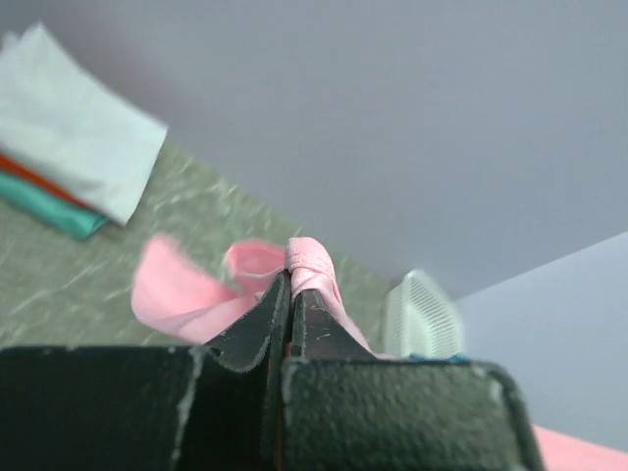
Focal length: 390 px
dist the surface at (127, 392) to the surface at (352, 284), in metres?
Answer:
Approximately 0.912 m.
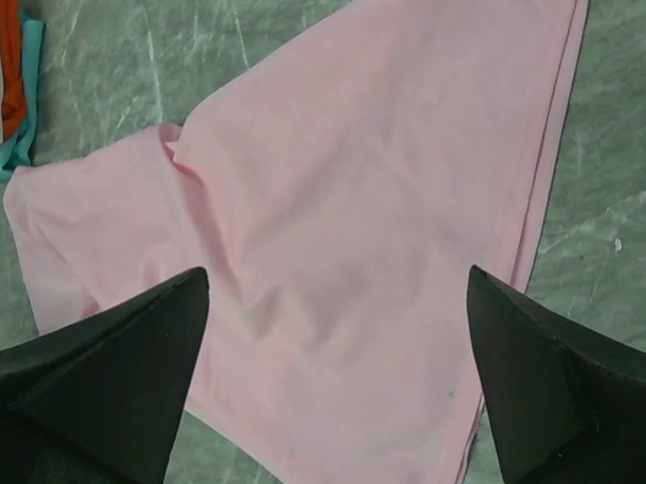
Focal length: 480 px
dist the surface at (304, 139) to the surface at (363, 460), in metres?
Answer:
Approximately 0.250 m.
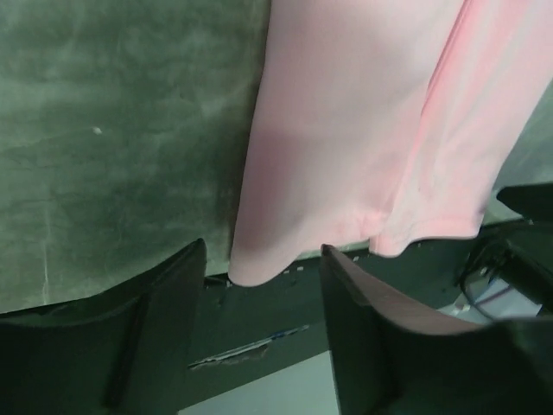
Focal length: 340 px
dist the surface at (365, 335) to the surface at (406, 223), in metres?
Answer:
Approximately 0.180 m.
